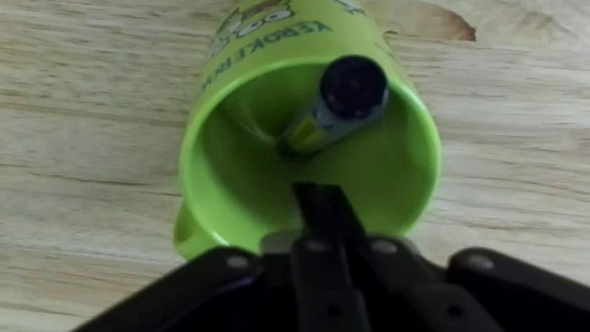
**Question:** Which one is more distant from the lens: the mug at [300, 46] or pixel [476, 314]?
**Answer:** the mug at [300, 46]

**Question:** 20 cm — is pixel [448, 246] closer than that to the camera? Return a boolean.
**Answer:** false

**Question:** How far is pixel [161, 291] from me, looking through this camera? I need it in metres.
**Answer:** 0.108 m

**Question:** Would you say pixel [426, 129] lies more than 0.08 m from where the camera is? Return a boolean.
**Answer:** true

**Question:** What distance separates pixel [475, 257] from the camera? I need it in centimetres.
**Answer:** 12.8 cm

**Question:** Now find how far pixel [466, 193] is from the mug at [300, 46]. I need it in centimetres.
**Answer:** 17.0 cm

